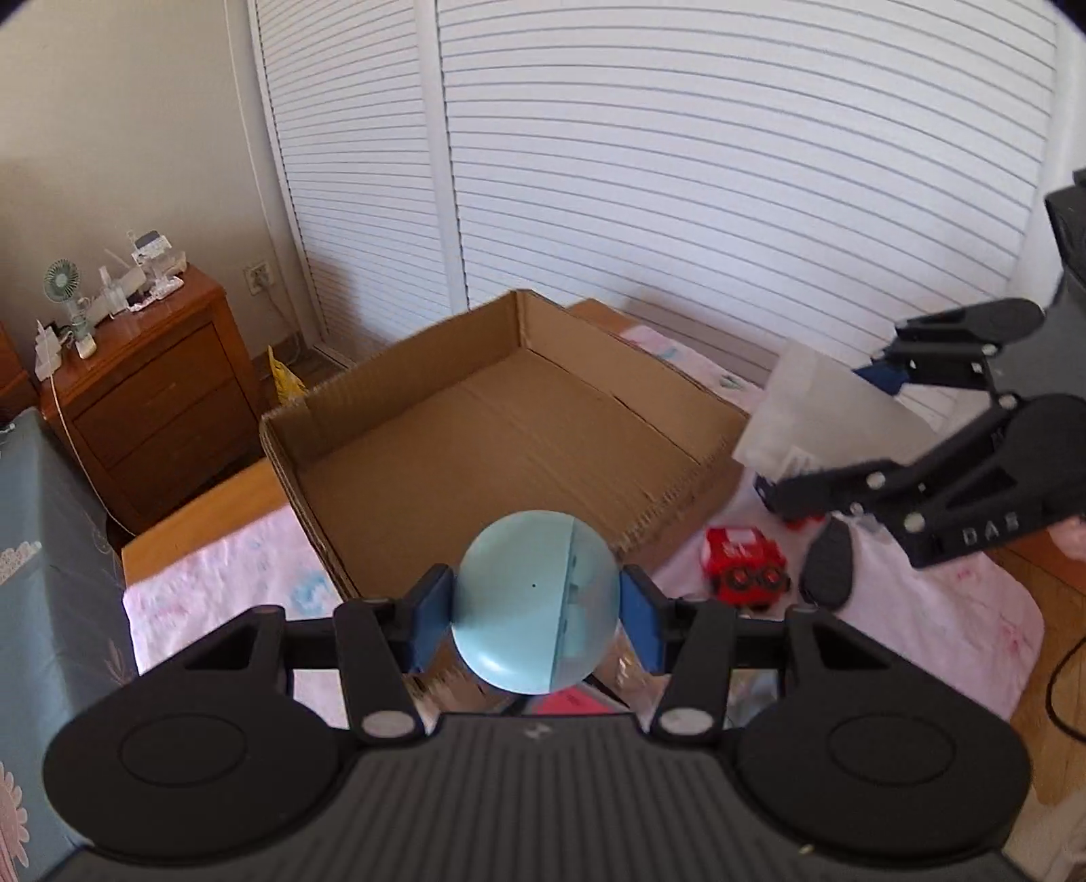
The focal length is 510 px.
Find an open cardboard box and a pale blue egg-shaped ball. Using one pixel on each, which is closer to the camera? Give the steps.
Open cardboard box: pixel (516, 435), depth ≈ 38.7 cm
Pale blue egg-shaped ball: pixel (537, 601), depth ≈ 13.2 cm
Depths: 13.2 < 38.7
Closer to the camera: pale blue egg-shaped ball
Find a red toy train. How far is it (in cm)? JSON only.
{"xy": [744, 567], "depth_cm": 28.3}
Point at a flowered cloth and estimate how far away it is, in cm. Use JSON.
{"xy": [951, 625], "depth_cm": 25.3}
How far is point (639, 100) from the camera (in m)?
0.44
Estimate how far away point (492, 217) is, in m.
0.70
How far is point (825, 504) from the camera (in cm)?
16.7
